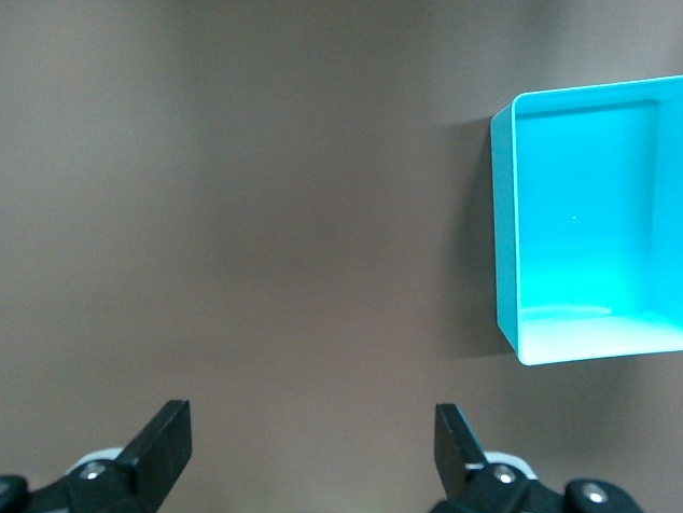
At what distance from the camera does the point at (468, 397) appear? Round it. 63cm
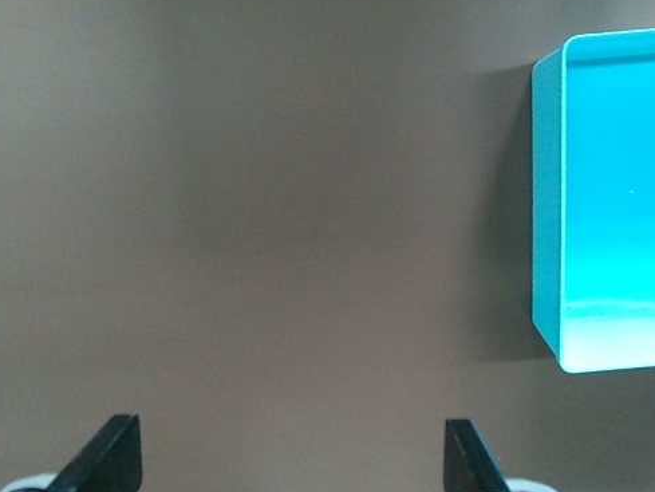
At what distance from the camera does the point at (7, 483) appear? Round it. 67cm
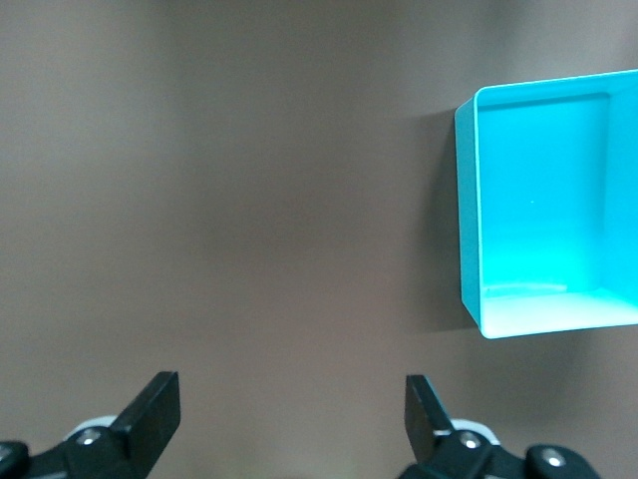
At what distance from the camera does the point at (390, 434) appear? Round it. 66cm
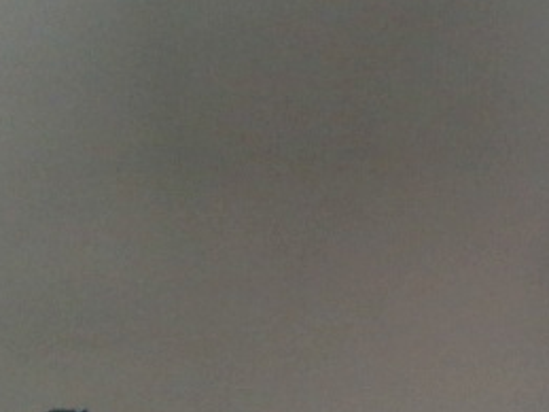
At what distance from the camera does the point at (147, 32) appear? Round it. 58cm
